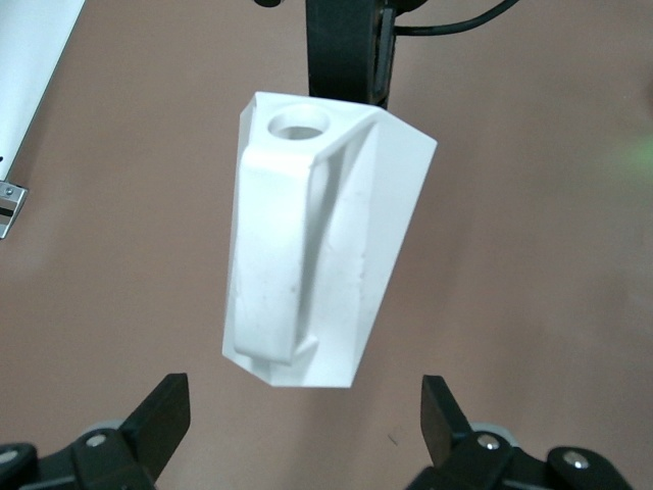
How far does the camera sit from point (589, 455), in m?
0.096 m.
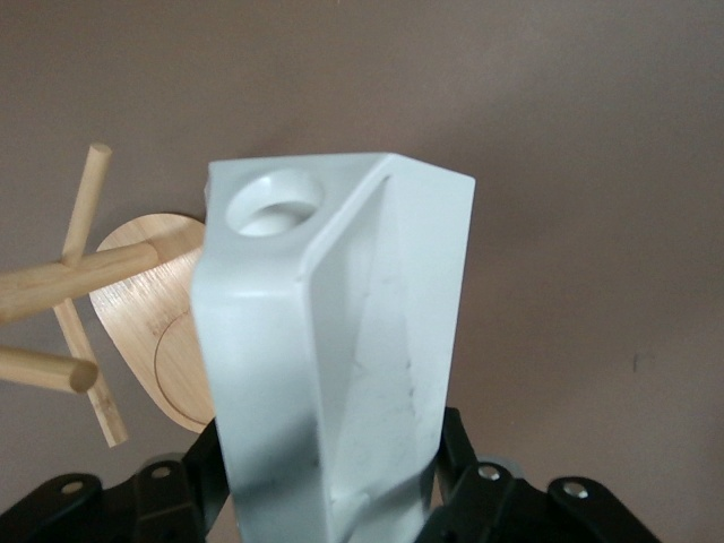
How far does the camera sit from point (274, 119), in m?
0.382 m.
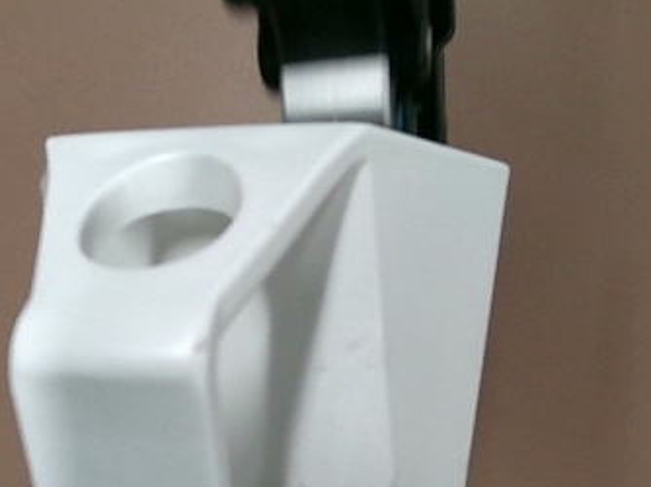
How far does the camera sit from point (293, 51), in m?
0.224 m.
